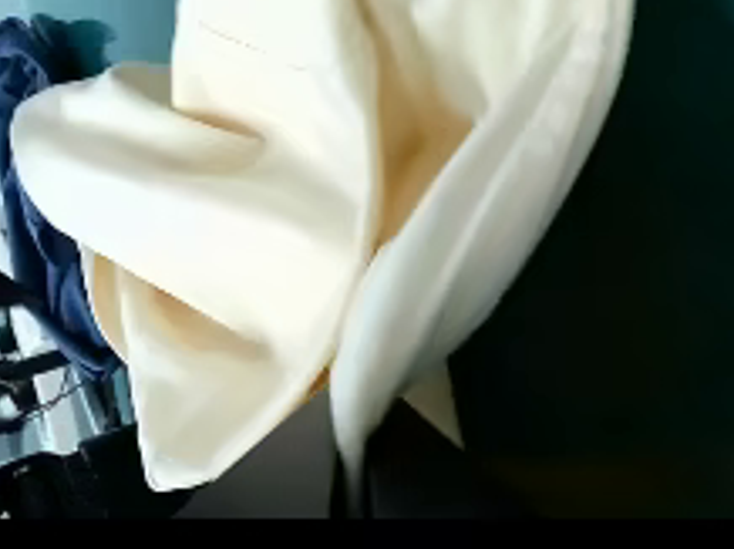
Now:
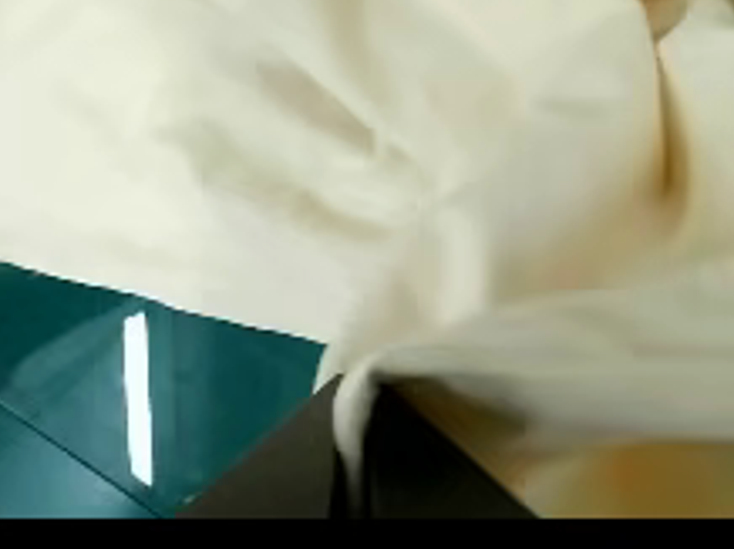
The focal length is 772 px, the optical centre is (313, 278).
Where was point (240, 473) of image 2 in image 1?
on the gripper
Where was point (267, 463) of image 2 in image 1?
on the gripper
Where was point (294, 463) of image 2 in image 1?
on the gripper
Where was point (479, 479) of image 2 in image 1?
on the gripper
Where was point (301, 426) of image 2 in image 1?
on the gripper
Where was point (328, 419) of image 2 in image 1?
on the gripper
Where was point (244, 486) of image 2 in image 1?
on the gripper
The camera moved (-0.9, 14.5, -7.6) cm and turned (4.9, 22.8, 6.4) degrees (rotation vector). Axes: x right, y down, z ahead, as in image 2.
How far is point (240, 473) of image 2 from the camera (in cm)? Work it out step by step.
Match in image 1: it moves with the camera, so can't triangulate
Depth ≈ 11.9 cm
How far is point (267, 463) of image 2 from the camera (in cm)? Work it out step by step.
Match in image 1: it moves with the camera, so can't triangulate
Depth ≈ 12.2 cm
